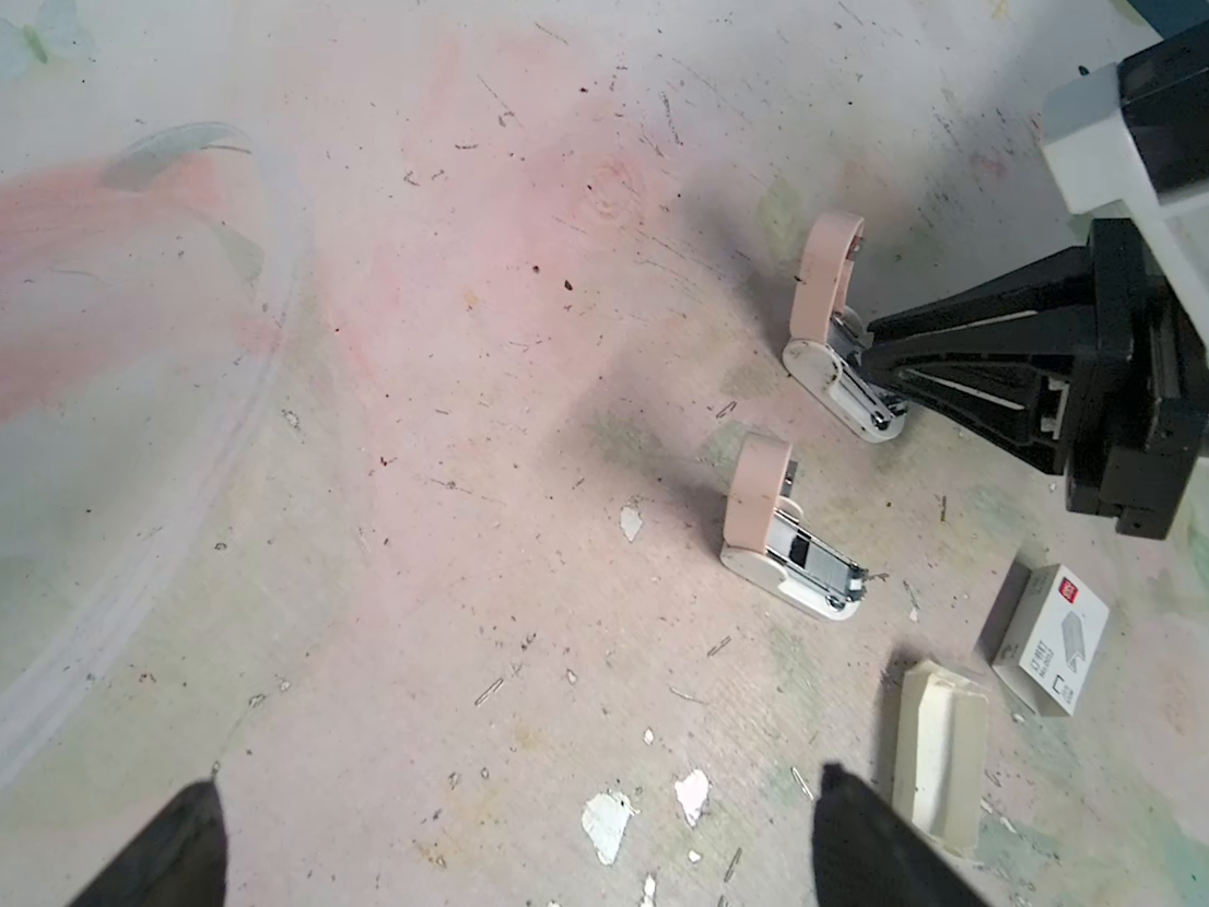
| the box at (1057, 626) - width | 1.5 inches |
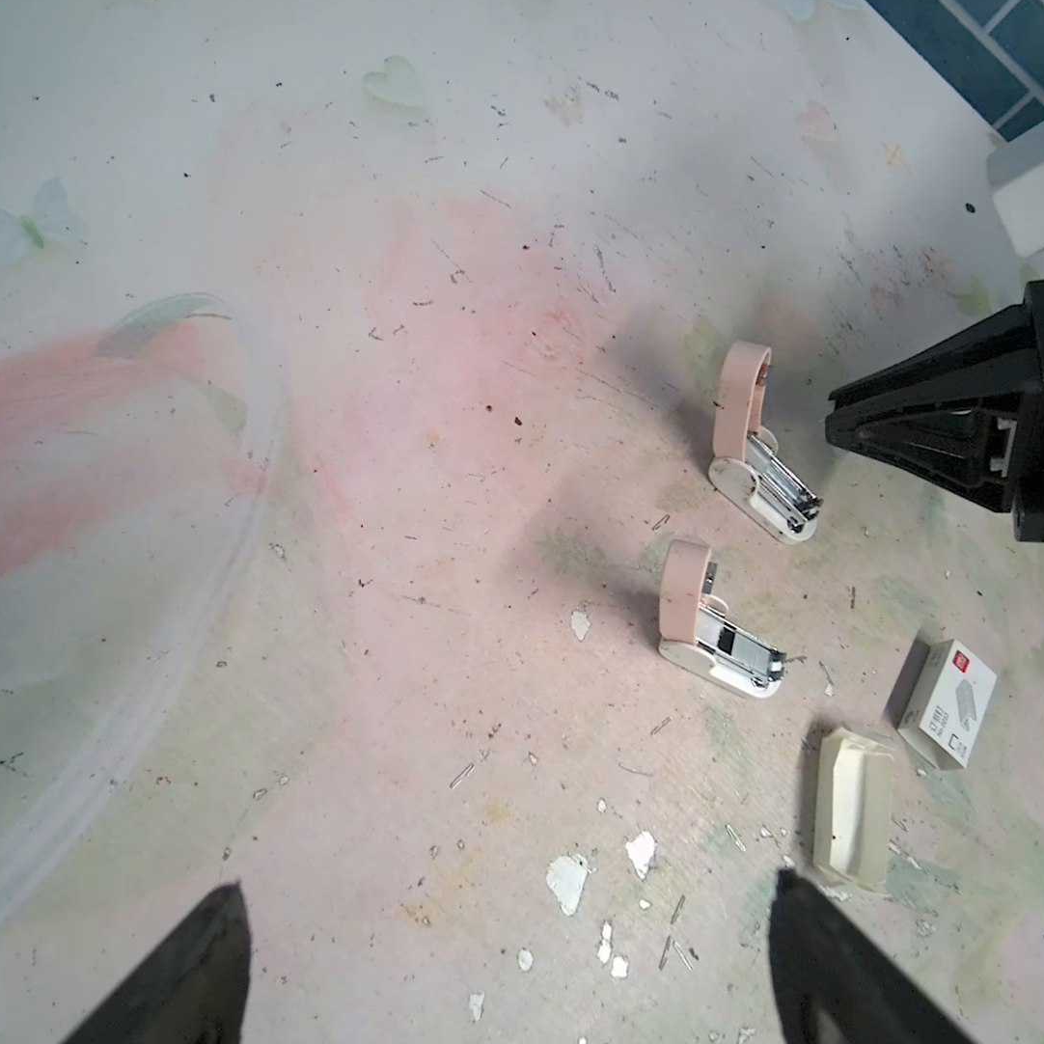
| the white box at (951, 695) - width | 1.5 inches |
